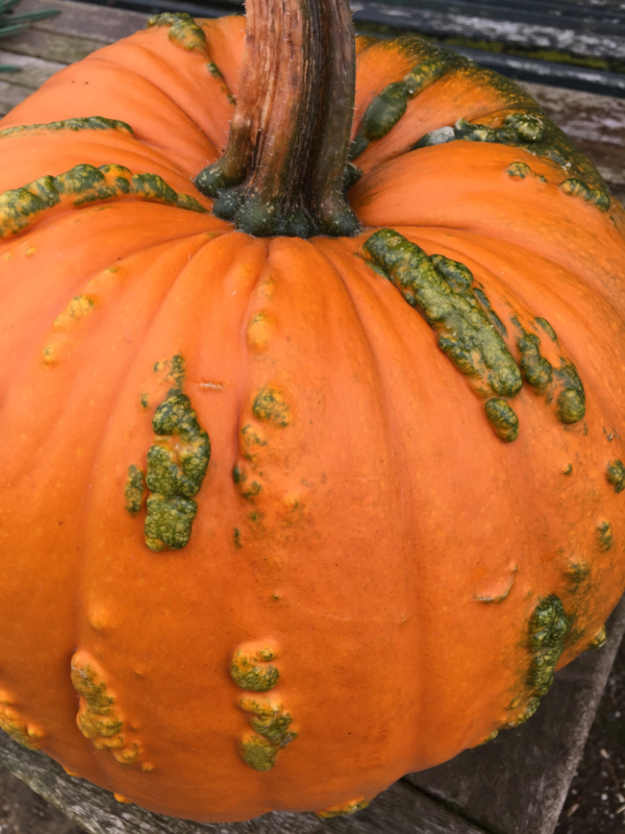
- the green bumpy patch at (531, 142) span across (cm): 3.0
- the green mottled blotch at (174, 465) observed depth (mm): 411
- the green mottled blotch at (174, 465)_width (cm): 2.2
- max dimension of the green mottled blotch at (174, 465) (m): 0.069
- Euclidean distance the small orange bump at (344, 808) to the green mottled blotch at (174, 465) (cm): 17.4
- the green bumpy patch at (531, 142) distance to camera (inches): 20.7
